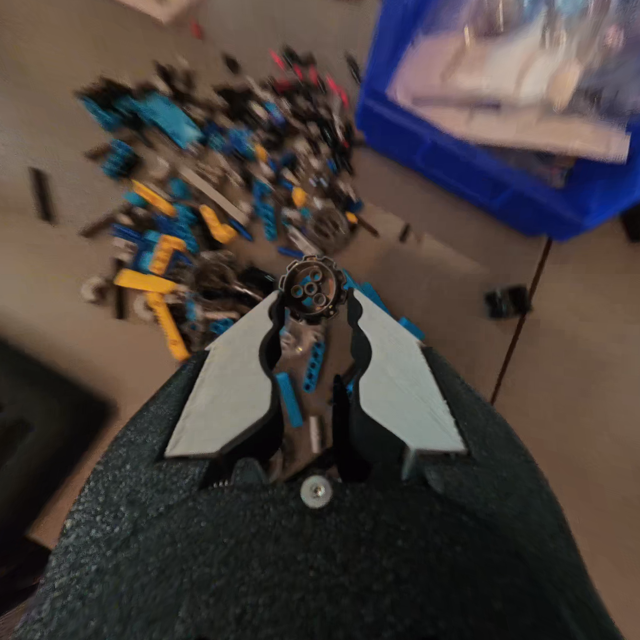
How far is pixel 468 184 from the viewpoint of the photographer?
227mm

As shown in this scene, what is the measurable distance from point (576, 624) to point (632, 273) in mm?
365

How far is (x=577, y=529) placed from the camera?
0.20 metres

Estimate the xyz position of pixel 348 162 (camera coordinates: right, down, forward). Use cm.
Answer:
(2.6, -14.5, 24.8)

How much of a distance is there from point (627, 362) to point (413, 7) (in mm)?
348

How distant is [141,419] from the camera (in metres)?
0.07

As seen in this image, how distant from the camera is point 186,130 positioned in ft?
0.76

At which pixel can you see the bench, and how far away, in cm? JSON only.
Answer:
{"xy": [450, 311], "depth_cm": 23.3}

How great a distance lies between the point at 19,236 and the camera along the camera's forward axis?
20.2cm

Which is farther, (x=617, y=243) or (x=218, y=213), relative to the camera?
(x=617, y=243)

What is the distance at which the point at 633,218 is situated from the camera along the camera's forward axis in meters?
0.27

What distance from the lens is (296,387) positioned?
202 mm

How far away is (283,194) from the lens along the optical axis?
23.1 centimetres

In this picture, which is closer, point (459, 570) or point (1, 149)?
point (459, 570)

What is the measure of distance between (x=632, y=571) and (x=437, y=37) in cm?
43.9

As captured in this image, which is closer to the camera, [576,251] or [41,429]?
[41,429]

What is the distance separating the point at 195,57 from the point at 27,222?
0.703 feet

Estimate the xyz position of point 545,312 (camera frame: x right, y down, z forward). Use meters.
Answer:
(0.205, -0.007, 0.244)

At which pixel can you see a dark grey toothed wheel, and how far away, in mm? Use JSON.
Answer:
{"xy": [311, 289], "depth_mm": 154}
